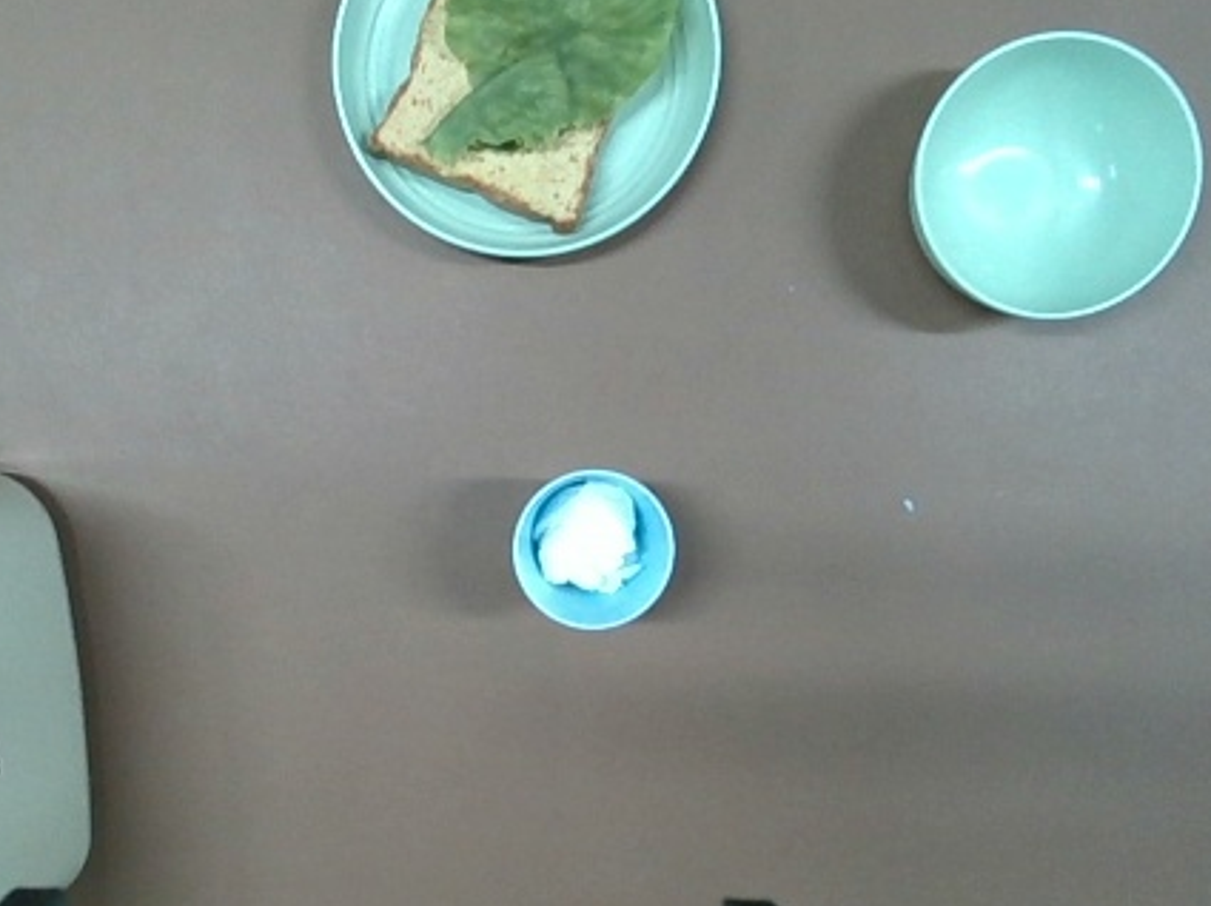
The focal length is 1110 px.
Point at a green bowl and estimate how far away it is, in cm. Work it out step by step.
Location: (1061, 152)
Opposite edges: (913, 175), (1201, 175)
Span in the image = 1201 − 913 = 288 px
Physical span ≈ 13.1 cm
Depth = focal length × physical span ÷ span in the image = 1110 × 13.1 ÷ 288 = 50.5 cm
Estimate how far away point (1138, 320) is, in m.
0.580
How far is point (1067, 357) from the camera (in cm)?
58.5
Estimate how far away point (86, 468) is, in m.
0.623
